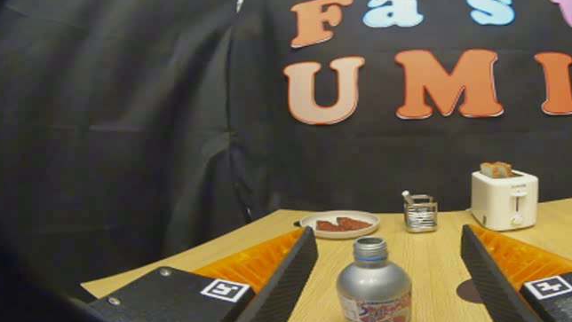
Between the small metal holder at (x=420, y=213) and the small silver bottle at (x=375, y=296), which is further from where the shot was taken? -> The small metal holder, by depth.
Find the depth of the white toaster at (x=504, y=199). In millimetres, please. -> The camera is 540 millimetres from the white toaster at (x=504, y=199).
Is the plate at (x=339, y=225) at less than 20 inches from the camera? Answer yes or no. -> No
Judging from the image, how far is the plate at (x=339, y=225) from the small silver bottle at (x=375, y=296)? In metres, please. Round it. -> 0.60 metres
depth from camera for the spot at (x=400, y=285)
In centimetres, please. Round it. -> Looks like 26 centimetres.
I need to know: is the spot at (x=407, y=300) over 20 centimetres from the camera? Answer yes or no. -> Yes
